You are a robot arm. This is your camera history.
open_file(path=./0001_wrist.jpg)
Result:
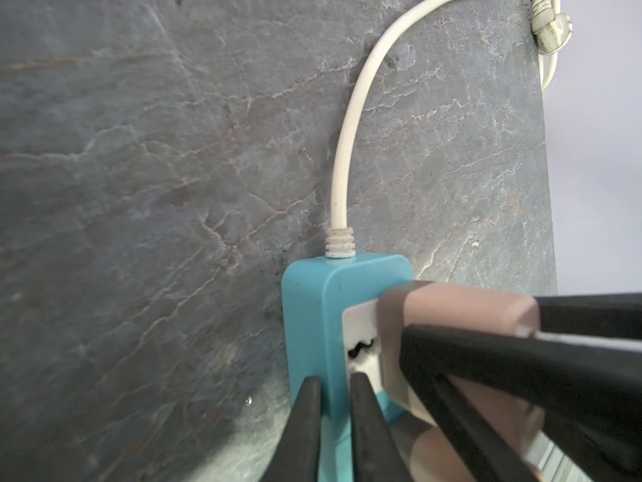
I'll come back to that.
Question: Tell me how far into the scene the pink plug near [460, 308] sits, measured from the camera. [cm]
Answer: Around 8.0 centimetres.

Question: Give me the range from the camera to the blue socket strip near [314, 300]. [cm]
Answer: Close to 9.5 centimetres.

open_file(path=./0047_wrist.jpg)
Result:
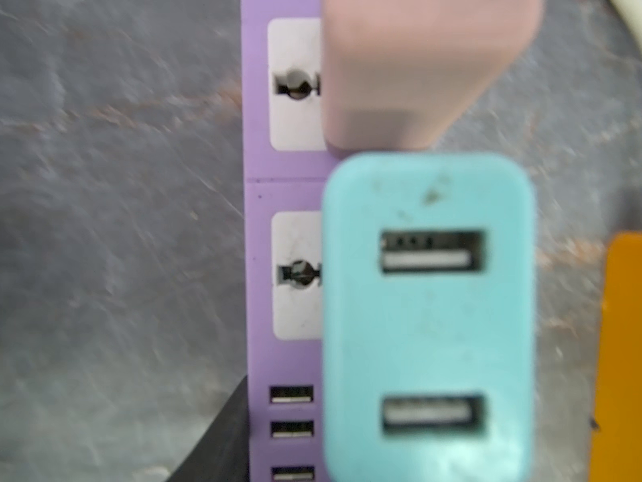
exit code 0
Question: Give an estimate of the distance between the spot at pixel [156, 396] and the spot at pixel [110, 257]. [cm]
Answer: 5.3 centimetres

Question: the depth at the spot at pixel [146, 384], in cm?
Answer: I'd say 10.8 centimetres.

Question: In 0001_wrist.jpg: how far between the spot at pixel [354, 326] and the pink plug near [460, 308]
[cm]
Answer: Approximately 3.6 centimetres.

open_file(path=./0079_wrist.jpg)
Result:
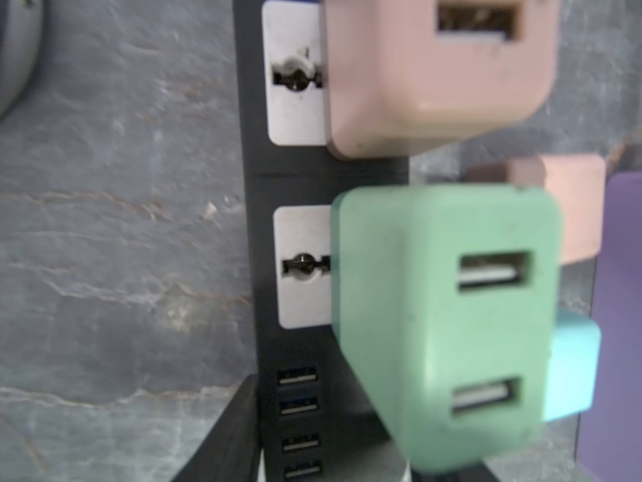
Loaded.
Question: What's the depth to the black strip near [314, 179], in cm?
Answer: The depth is 7.7 centimetres.

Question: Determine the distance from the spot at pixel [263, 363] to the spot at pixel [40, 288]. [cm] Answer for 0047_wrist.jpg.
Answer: The distance is about 9.2 centimetres.

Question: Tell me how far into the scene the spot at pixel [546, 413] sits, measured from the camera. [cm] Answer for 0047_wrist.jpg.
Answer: The depth is 12.3 centimetres.

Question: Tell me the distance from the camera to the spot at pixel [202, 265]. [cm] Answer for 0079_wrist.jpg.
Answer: Approximately 10.5 centimetres.

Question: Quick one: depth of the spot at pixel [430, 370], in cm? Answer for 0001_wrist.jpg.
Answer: It's roughly 7.8 centimetres from the lens.

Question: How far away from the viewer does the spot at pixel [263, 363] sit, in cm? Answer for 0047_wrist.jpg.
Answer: Maybe 7.6 centimetres.

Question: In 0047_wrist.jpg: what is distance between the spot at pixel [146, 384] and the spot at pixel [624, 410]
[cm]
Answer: Roughly 19.9 centimetres in a straight line.

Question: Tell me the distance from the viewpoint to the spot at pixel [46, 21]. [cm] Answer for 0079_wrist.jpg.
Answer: About 8.7 centimetres from the camera.

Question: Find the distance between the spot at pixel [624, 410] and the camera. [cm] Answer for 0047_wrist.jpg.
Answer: Roughly 11.3 centimetres.

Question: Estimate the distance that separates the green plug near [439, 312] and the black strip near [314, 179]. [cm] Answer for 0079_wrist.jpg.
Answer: It's about 5.1 centimetres.

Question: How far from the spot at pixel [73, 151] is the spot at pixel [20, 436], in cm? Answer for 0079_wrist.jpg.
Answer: Around 9.9 centimetres.

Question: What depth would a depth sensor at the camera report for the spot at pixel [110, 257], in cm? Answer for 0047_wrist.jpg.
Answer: Depth: 10.4 centimetres.

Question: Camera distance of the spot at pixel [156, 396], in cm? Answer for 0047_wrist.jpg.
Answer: Depth: 10.8 centimetres.

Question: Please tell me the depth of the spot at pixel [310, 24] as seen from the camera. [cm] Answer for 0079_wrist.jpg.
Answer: 7.2 centimetres or so.

